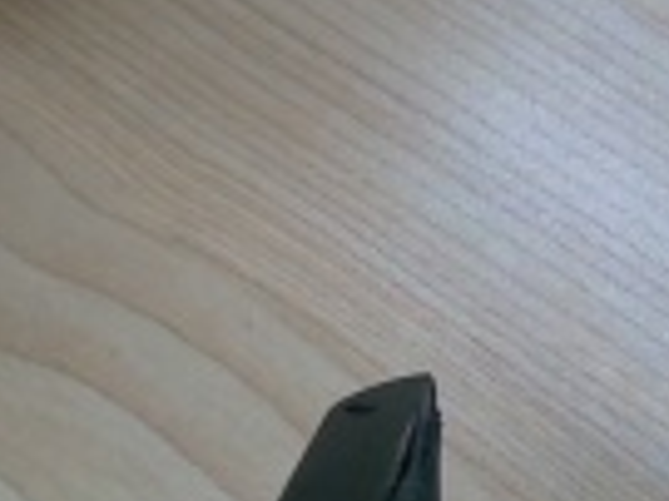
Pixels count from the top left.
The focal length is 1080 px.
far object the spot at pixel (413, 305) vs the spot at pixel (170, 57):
spot at pixel (170, 57)
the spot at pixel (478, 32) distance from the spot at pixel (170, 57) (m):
0.052
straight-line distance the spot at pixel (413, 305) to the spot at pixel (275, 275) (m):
0.023
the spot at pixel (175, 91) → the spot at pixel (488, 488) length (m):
0.085
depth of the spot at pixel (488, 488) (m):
0.150
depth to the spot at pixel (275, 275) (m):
0.173
